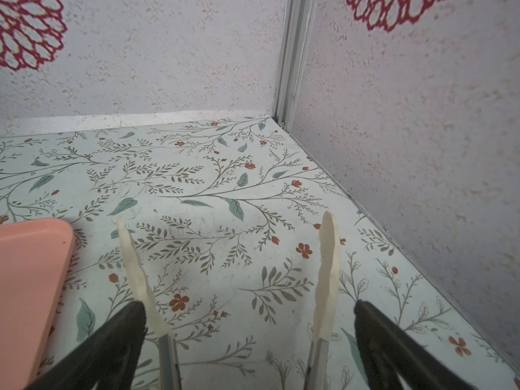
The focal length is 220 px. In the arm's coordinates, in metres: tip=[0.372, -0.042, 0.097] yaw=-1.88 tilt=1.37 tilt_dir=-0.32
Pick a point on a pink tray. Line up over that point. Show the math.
Pink tray: pixel (4, 264)
Spot straight below the gripper: (243, 376)
Error right in the image ≈ -0.208 m
Error up in the image ≈ 0.070 m
Image right, in the arm's axes = (cos(yaw), sin(yaw)) = (cos(-1.88), sin(-1.88)) = (-0.304, -0.953)
Image up, in the arm's axes = (-sin(yaw), cos(yaw)) = (0.953, -0.304)
Move = error right × image right + error up × image up = -0.208 × (-0.304, -0.953) + 0.070 × (0.953, -0.304) = (0.130, 0.177) m
New position = tip + move = (0.372, -0.042) + (0.130, 0.177) = (0.502, 0.135) m
Distance to move = √(0.130² + 0.177²) = 0.220 m
Lined up already (within 0.02 m)? 0.220 ≥ 0.02, so no
